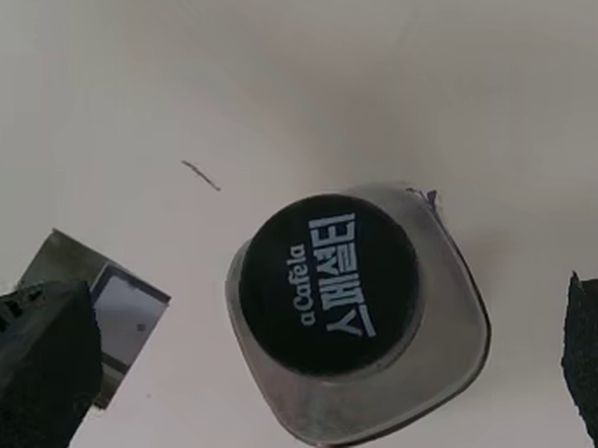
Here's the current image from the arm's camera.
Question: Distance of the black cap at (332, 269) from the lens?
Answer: Roughly 14.2 cm.

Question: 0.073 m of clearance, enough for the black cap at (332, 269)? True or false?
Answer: true

